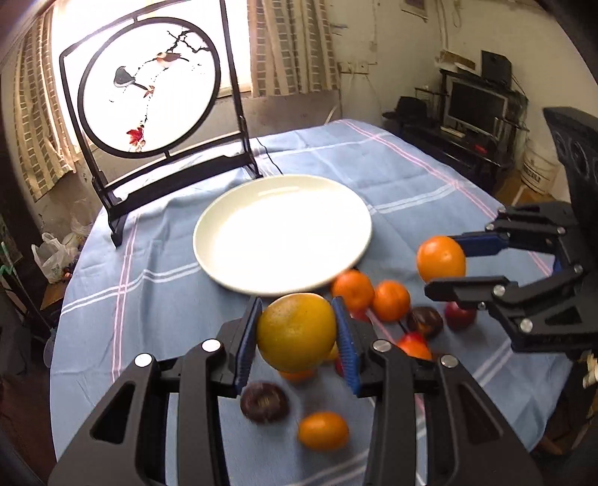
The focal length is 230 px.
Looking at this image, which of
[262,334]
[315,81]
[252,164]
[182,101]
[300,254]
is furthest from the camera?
[315,81]

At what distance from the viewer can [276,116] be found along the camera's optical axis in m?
1.061

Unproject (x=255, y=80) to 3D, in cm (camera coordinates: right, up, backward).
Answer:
(-17.4, 71.5, -79.6)

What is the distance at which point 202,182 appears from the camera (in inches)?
19.96

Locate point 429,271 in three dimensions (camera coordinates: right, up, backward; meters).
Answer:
(0.084, -0.016, -0.125)

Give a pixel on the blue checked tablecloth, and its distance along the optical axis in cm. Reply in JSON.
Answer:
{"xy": [150, 299], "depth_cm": 26.7}

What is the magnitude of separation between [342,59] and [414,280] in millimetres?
1263

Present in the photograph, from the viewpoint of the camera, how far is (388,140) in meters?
0.576

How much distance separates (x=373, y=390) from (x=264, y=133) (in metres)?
1.235

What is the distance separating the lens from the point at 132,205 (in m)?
0.412

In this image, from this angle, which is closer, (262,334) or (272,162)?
(262,334)

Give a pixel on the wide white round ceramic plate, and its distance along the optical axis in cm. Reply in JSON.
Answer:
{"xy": [209, 228], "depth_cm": 33.9}

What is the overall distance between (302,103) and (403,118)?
580mm

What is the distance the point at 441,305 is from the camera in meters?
0.229

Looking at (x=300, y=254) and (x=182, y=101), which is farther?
(x=182, y=101)

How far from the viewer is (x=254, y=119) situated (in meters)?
1.034

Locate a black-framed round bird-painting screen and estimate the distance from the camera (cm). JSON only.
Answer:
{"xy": [150, 86], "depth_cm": 28.8}

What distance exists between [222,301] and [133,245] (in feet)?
0.803

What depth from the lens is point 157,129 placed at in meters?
0.351

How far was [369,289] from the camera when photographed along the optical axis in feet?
0.750

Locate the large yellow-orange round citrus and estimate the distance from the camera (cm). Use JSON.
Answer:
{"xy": [296, 333], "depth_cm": 8.9}
